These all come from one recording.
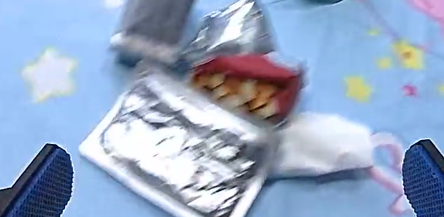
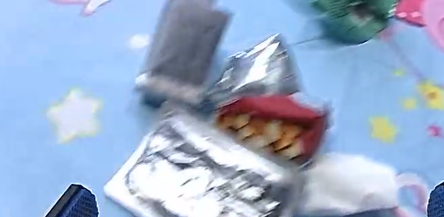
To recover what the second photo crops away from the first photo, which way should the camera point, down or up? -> Down.
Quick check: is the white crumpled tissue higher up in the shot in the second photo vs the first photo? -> No.
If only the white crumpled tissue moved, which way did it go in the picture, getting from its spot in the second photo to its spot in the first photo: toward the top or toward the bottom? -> Toward the top.
